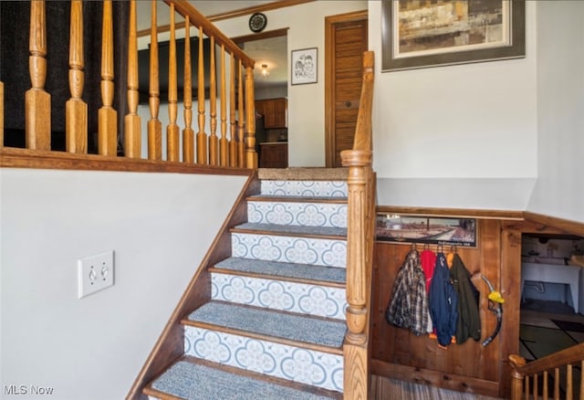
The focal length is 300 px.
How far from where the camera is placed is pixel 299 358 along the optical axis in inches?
49.4

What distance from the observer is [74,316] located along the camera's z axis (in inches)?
36.9

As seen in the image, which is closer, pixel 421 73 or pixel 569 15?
pixel 569 15

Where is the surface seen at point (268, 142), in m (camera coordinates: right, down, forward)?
(-0.49, -1.21, 6.20)

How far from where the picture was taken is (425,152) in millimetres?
2250

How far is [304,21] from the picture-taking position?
3473 millimetres

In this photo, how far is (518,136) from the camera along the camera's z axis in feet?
6.73

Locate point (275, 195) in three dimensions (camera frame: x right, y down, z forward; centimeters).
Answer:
(-13, -3, 226)

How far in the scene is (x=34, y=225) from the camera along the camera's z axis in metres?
0.81

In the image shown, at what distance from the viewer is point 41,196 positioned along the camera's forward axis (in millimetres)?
829

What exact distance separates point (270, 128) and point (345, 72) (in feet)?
9.37

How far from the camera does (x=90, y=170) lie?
3.18 feet

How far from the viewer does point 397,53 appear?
2.25m

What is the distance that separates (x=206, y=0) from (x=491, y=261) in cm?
426

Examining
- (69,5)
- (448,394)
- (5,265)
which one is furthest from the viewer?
(448,394)

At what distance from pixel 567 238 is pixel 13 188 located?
19.0ft

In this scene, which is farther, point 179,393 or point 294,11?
point 294,11

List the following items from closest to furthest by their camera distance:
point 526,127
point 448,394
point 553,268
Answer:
point 526,127
point 448,394
point 553,268

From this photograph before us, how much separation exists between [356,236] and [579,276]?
541 centimetres

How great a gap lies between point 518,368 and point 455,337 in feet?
2.55

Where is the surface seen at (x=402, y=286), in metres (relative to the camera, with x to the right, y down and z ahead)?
(1.18, 0.91, 3.15)

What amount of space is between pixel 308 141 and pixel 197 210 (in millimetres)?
2231

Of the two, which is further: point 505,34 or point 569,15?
point 505,34
